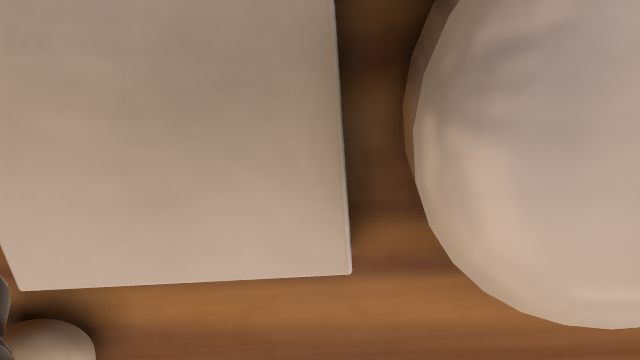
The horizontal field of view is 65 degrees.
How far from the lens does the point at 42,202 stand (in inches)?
8.51

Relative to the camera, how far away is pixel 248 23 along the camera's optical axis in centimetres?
18.1

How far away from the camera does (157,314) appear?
27.4 centimetres

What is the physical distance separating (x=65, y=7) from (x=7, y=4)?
21mm

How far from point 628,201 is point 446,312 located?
0.372 ft

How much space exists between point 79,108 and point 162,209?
0.173ft

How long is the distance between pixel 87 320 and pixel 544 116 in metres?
0.253

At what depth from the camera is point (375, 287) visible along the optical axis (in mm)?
262

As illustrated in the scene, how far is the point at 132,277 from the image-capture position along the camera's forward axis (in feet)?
0.762

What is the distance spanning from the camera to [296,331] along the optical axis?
276mm

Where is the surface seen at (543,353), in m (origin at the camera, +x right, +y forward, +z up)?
(0.125, 0.278, -0.097)

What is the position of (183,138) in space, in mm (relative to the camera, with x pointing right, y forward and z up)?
(-55, 201, 17)

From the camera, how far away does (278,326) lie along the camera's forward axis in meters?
0.275

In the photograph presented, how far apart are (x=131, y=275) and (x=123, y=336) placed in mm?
70

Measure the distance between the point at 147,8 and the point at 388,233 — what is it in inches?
5.79

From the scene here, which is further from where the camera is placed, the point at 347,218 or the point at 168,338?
the point at 168,338

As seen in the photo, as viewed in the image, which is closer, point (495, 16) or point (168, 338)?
point (495, 16)

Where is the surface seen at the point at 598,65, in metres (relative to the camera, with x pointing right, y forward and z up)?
(0.092, 0.165, 0.038)

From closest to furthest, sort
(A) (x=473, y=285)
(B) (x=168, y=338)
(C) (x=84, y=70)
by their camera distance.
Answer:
(C) (x=84, y=70), (A) (x=473, y=285), (B) (x=168, y=338)

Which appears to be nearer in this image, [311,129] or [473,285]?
[311,129]

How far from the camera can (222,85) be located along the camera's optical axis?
192mm

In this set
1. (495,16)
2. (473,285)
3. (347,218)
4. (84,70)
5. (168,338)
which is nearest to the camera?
(495,16)

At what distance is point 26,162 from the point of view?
208mm
